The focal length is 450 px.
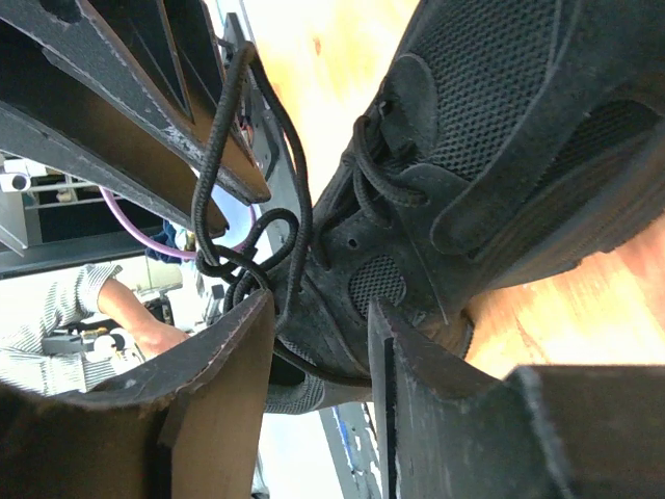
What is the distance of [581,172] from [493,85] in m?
0.033

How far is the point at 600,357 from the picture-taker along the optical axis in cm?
16.7

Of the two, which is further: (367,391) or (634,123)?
(367,391)

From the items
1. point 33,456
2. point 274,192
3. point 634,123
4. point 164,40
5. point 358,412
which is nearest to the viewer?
point 33,456

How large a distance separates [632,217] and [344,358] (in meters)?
0.110

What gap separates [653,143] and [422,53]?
63mm

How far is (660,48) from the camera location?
0.304 ft

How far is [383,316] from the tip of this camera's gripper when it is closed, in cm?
3.8

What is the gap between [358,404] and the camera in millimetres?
388

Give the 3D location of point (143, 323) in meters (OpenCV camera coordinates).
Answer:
(-0.421, 0.166, 0.999)

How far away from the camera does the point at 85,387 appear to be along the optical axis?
99.1 cm

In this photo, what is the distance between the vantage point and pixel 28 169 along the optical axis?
84.2 centimetres

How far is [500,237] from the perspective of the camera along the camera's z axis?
0.431 ft

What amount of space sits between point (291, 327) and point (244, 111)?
387 millimetres

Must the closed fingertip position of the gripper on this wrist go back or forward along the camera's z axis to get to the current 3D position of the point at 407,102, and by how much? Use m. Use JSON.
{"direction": "back", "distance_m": 0.018}

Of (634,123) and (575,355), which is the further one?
(575,355)

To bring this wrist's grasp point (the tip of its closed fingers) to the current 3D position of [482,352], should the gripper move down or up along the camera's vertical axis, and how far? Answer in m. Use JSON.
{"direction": "down", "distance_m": 0.036}

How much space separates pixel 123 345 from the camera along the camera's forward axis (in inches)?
40.33

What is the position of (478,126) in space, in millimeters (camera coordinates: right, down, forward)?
(37, -31, 111)

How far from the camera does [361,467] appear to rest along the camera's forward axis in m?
0.406

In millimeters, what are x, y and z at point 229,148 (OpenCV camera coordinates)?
(-35, -34, 151)

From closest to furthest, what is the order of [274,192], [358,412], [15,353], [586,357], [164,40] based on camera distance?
[164,40] < [586,357] < [358,412] < [274,192] < [15,353]

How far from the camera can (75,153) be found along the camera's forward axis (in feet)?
0.447

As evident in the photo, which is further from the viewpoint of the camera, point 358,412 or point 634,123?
point 358,412

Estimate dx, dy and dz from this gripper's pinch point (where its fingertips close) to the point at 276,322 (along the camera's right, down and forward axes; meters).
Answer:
(-0.017, 0.011, 0.022)

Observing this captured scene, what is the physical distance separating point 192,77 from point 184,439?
0.438ft
